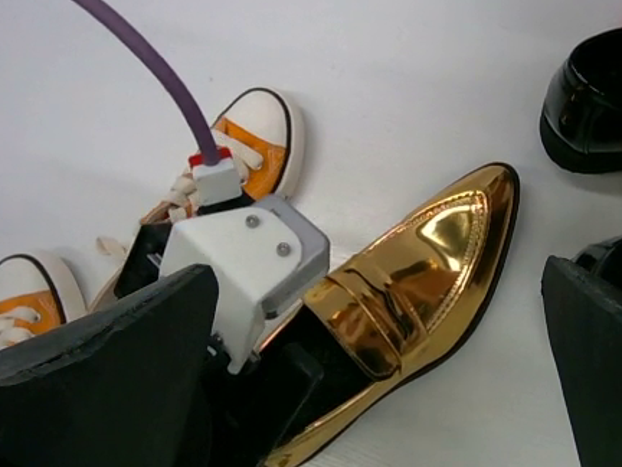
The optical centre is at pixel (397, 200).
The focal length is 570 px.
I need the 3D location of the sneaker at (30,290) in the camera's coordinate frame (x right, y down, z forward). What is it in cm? (-30.1, 7.4, 46.2)
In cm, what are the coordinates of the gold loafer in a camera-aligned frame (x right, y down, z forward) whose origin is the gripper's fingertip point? (0.9, 5.1, 23.4)
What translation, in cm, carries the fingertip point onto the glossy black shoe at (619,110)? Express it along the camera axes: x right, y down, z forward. (14.4, -7.5, 20.5)
